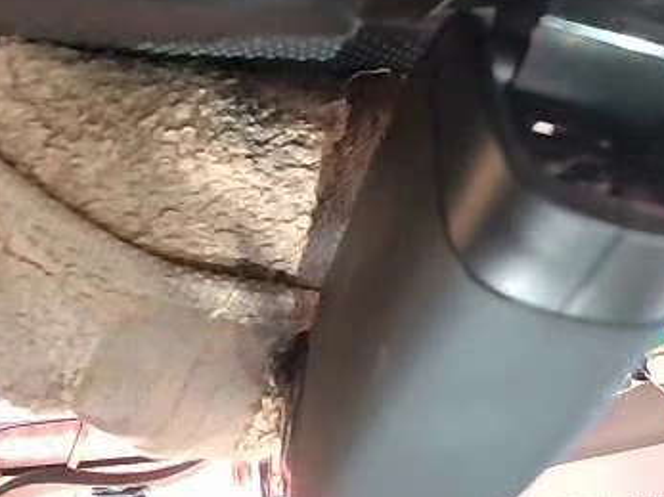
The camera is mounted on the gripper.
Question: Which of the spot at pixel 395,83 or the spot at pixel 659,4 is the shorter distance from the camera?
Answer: The spot at pixel 659,4

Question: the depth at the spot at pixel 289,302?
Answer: Approximately 9.4cm

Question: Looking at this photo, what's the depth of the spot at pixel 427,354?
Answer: Approximately 7.1cm

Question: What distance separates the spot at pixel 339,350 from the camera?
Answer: Approximately 8.5cm

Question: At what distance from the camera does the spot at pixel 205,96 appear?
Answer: Approximately 8.2cm

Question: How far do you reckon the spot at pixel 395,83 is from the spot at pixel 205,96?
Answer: Approximately 2.7cm

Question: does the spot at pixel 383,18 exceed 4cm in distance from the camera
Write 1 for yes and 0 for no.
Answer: 1

